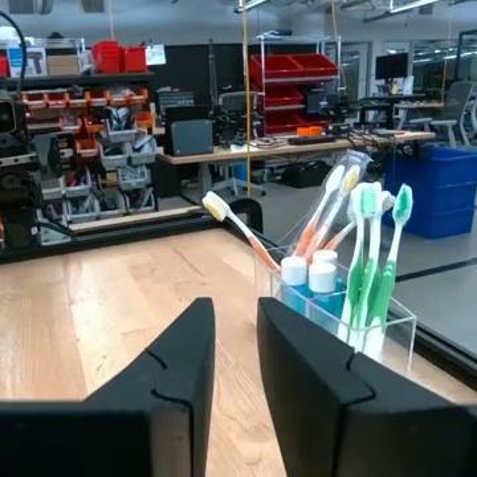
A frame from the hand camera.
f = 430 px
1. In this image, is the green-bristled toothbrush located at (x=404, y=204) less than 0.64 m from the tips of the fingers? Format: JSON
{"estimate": true}
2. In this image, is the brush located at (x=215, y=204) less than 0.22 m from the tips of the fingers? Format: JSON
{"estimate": false}
